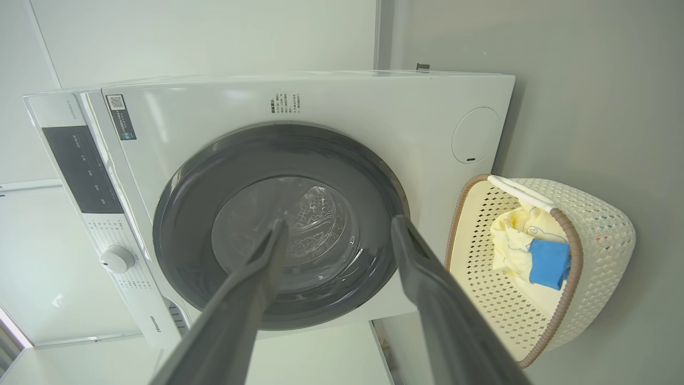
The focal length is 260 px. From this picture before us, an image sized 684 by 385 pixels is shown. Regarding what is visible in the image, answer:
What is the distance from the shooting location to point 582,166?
0.408 m

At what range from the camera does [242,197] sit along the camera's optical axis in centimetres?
48.6

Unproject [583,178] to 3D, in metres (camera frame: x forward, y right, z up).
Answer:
(0.409, 0.387, 0.024)

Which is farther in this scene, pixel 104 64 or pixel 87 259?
pixel 87 259

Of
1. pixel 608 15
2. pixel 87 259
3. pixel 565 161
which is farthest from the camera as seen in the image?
pixel 87 259

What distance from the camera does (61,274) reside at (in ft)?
3.301

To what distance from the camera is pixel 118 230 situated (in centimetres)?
45.2

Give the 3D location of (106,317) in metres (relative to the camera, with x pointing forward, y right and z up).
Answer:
(1.113, -1.023, -0.540)

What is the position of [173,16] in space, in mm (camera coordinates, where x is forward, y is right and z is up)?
(818, -535, 568)

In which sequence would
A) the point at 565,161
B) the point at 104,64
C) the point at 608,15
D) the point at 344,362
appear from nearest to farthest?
the point at 608,15 → the point at 565,161 → the point at 104,64 → the point at 344,362

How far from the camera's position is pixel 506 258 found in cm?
43.6

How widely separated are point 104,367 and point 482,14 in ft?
5.743

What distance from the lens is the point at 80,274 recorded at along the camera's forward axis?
102.4 cm

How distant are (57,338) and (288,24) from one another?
1.643 m

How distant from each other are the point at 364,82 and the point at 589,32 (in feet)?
1.130

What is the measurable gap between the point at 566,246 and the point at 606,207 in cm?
8.4

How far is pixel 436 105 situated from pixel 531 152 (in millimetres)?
210

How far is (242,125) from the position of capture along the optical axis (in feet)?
1.367

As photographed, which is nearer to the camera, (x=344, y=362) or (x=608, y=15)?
(x=608, y=15)

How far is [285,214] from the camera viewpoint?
53.9 centimetres

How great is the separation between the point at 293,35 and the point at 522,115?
2.569 ft

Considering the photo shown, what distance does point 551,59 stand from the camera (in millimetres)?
437

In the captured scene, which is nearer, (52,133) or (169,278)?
(52,133)
